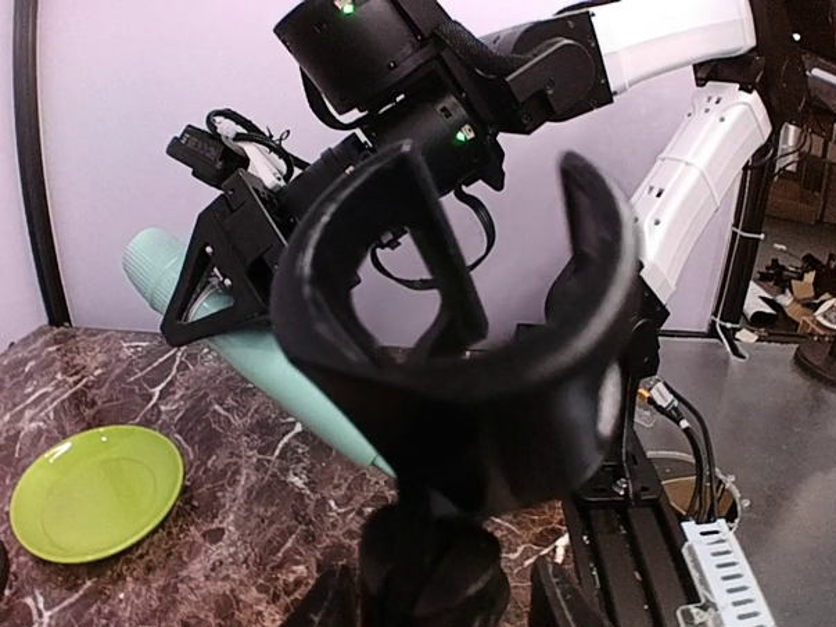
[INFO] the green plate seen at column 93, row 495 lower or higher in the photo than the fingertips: higher
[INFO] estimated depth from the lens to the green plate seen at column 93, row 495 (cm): 28.5
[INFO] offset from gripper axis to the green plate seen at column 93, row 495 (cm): left: 26.1; down: 14.1
